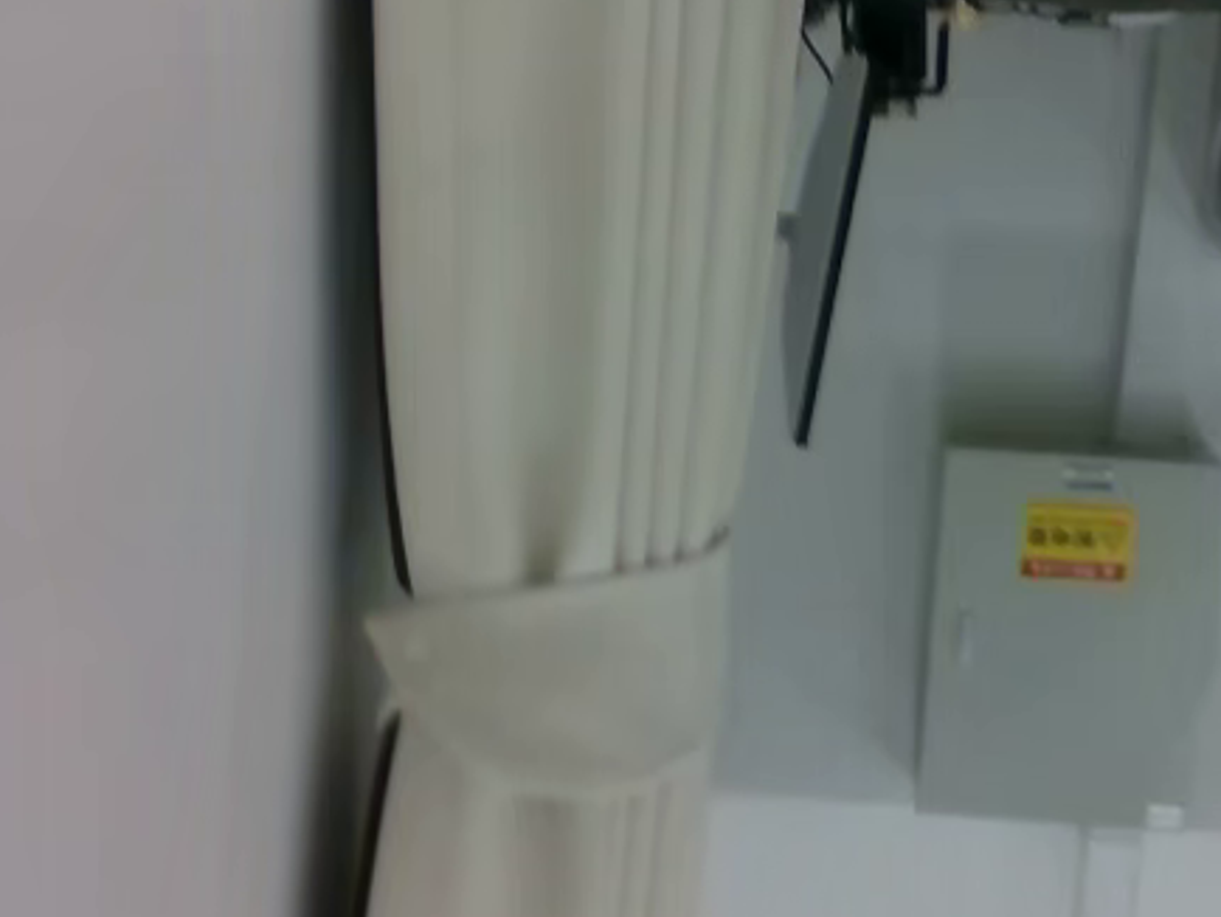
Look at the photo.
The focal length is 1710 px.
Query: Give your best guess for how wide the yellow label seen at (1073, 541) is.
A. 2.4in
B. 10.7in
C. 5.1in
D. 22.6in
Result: C.
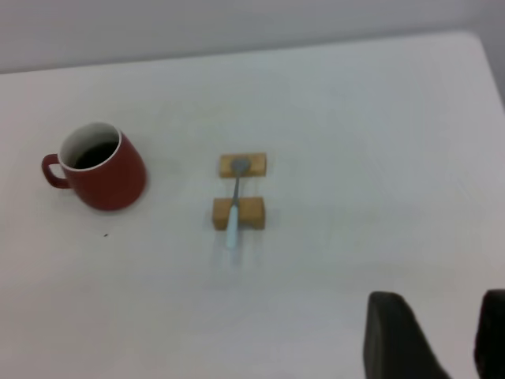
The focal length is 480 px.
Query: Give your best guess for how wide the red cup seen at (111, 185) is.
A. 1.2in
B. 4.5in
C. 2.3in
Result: B.
